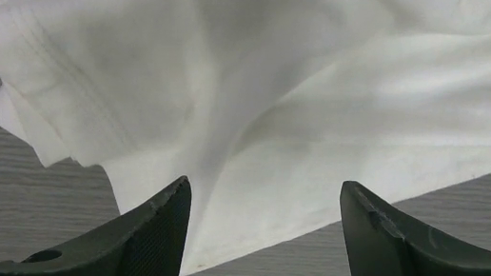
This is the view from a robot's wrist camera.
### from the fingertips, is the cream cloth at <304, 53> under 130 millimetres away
yes

